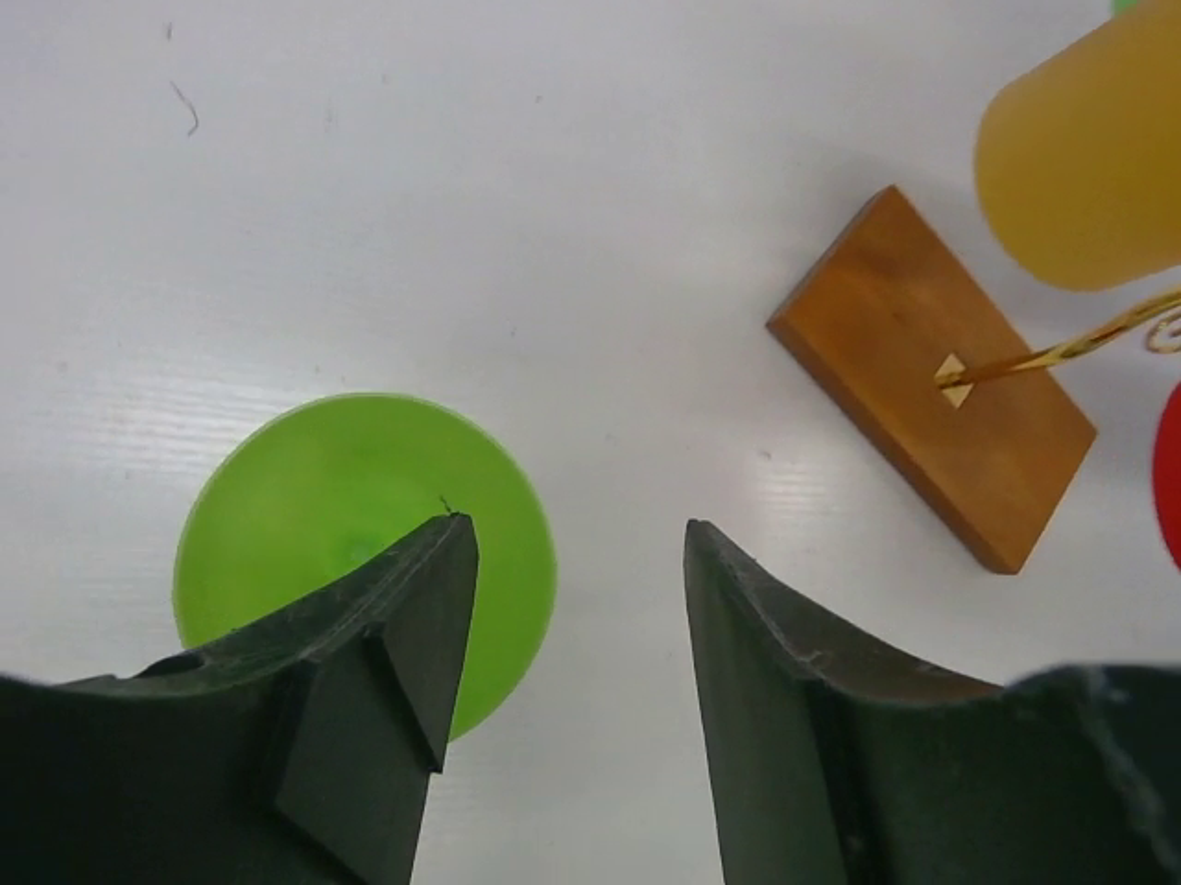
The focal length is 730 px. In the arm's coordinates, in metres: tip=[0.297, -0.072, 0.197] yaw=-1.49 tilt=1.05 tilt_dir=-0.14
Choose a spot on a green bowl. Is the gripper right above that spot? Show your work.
Green bowl: pixel (351, 471)
Spot straight below the gripper: (526, 528)
Error right in the picture ≈ -0.044 m
Error up in the picture ≈ 0.014 m
Picture right, in the arm's axes = (cos(yaw), sin(yaw)) = (cos(-1.49), sin(-1.49)) = (0.081, -0.997)
Picture up, in the arm's axes = (-sin(yaw), cos(yaw)) = (0.997, 0.081)
Move = error right × picture right + error up × picture up = -0.044 × (0.081, -0.997) + 0.014 × (0.997, 0.081) = (0.010, 0.045) m
Target = tip + move = (0.297, -0.072) + (0.010, 0.045) = (0.307, -0.027) m
Length of the move = √(0.010² + 0.045²) = 0.046 m
Lined up (within 0.02 m)? 0.046 ≥ 0.02, so no
